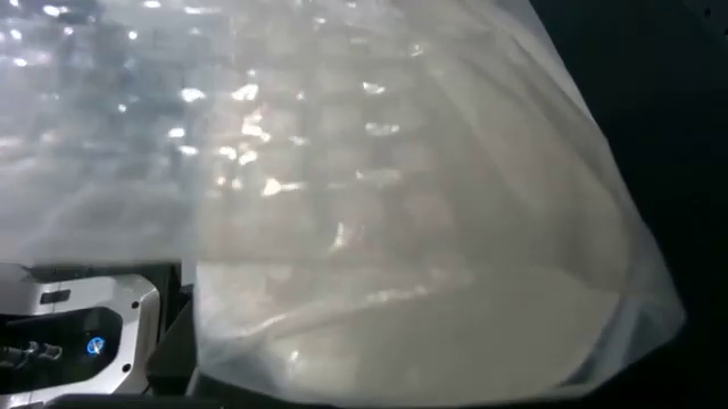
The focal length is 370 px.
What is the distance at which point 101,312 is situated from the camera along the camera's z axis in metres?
0.35

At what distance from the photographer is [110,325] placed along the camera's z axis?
34.6 cm

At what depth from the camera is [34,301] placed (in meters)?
0.35

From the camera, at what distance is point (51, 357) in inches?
13.02

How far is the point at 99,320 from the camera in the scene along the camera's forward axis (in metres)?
0.35
